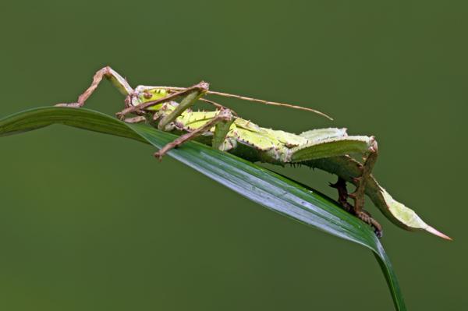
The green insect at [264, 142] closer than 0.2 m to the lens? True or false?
False
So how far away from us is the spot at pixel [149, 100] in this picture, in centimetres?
About 35.3 cm
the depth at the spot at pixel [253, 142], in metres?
About 0.364 m
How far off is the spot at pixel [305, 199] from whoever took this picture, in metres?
About 0.305 m
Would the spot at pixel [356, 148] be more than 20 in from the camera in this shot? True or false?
False
